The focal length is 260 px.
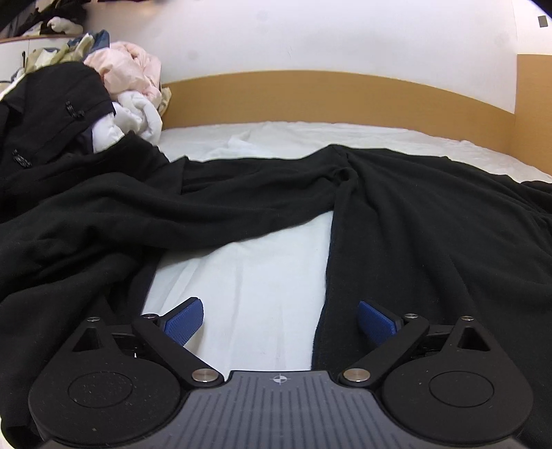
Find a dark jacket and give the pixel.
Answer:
(52, 104)

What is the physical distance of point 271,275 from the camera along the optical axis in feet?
0.658

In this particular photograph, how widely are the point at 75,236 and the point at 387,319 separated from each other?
0.213m

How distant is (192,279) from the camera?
19.1 cm

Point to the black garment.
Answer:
(414, 214)

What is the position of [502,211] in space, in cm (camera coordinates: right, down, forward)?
(34.2, -3.7, 29.0)

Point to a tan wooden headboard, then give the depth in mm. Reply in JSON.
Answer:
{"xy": [328, 100], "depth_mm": 882}

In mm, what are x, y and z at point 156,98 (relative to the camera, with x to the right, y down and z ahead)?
(-366, -400, 605)

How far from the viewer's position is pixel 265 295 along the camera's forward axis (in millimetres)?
181

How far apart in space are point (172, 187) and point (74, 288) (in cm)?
24.2

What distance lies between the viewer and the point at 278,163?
1.296 ft

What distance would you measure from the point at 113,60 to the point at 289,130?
0.569 m

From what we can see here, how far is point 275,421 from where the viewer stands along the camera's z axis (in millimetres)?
44

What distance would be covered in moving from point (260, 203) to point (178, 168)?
0.175 metres

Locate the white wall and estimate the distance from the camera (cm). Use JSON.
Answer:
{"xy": [311, 35], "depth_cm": 76.0}

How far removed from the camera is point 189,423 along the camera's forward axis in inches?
1.61

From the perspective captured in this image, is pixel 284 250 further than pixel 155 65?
No

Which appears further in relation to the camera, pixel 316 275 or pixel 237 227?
pixel 237 227

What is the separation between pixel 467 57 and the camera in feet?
2.184

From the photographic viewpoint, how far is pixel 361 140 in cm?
69.0

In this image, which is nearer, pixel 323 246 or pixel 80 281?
pixel 80 281
